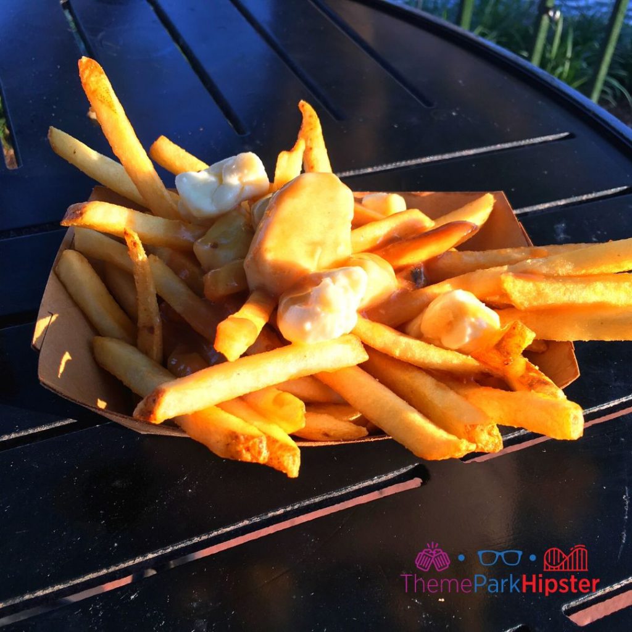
- Set the gripper width for the cheese curd at pixel (x=221, y=186): how wide is it?
- 1.6 centimeters
- To pick up the golden french fry at pixel (x=247, y=376), how wide is it across?
- 0.9 centimeters
- Which is physically bigger? the golden french fry at pixel (x=247, y=376) or the cheese curd at pixel (x=221, y=186)
- the golden french fry
- Work out how long the cardboard food tray at pixel (x=115, y=400) is.
- 16.4 centimeters
